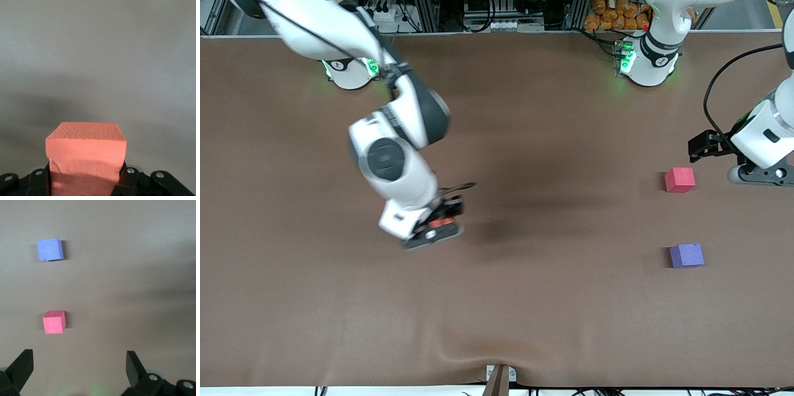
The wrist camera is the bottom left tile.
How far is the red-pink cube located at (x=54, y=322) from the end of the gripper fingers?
I estimate 371 millimetres.
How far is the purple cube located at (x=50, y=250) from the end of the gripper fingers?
I estimate 374 millimetres.
